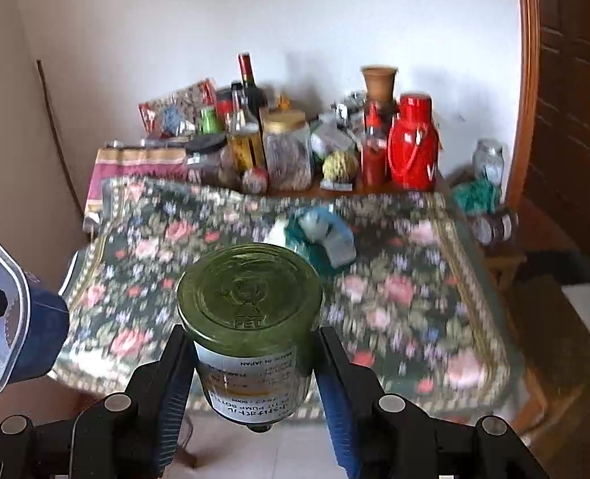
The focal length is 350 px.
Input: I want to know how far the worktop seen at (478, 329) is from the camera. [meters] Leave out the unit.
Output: 0.423
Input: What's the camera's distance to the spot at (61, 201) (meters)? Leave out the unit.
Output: 1.059
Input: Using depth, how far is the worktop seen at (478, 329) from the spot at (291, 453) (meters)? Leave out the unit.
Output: 0.812
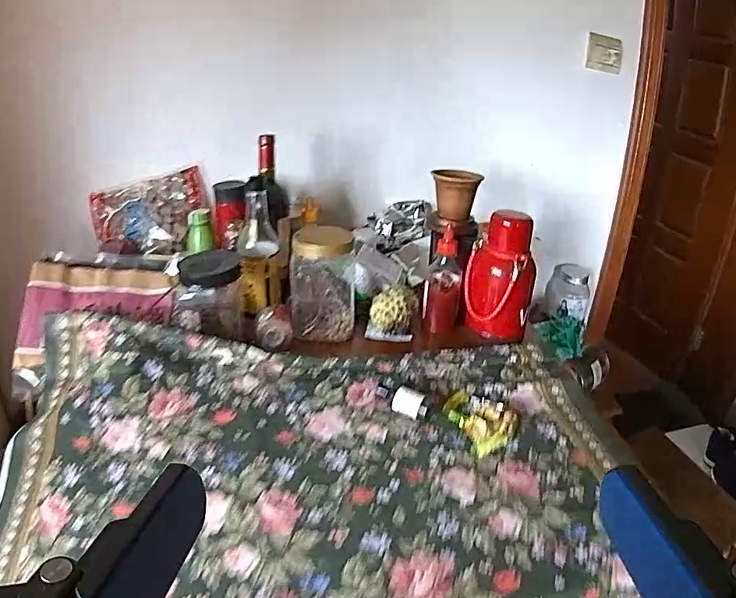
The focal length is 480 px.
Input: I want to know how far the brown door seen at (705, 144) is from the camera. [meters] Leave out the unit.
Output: 1.435
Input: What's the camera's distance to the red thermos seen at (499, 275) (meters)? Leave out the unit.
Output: 0.675
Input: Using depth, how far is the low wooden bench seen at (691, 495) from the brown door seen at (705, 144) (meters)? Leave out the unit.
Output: 1.376
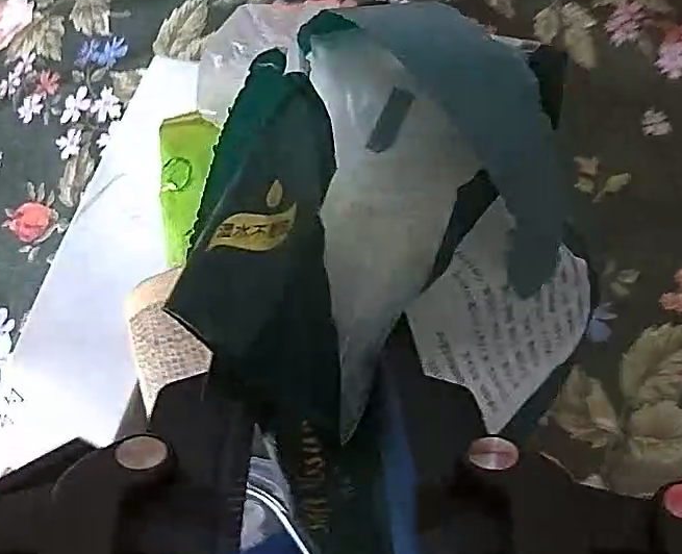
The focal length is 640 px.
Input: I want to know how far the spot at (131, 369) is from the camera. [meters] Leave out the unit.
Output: 0.182
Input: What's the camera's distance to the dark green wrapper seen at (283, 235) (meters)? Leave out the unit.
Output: 0.099
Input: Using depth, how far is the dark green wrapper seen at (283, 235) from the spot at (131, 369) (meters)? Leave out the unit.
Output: 0.104
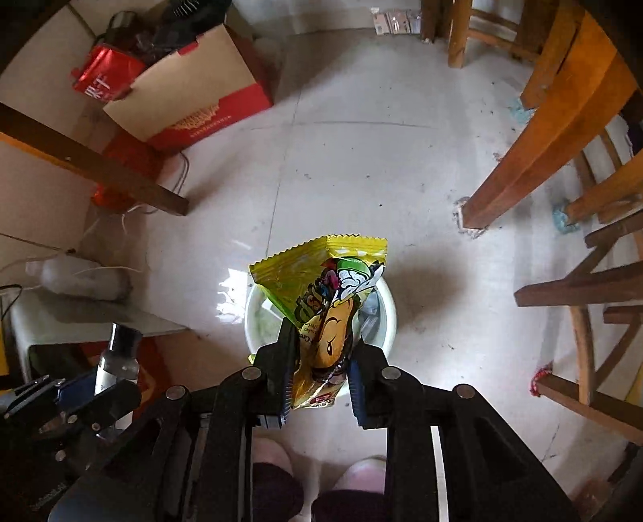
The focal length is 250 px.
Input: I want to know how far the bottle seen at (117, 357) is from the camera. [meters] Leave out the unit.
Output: 0.105
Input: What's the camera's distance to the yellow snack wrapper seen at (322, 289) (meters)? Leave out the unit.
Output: 0.102
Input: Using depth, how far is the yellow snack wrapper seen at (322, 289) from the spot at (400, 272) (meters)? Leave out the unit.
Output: 0.368
